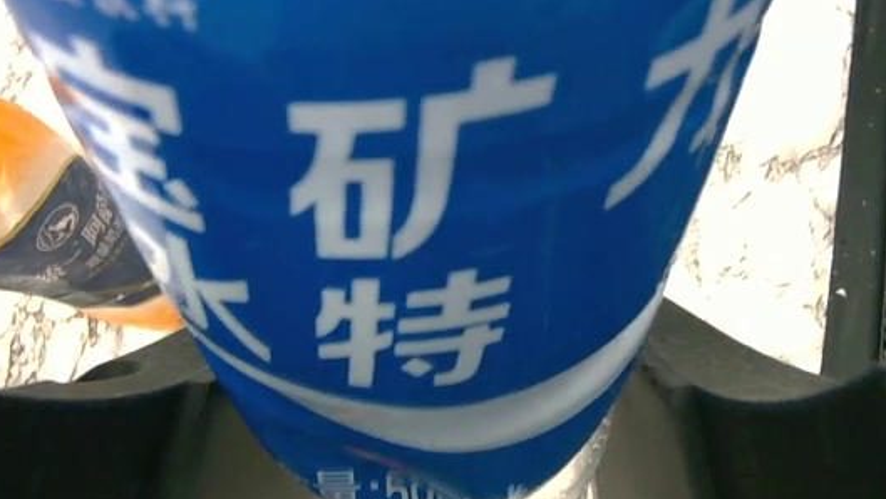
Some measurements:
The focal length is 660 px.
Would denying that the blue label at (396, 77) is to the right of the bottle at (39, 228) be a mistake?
yes
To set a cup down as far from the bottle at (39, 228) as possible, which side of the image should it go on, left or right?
right
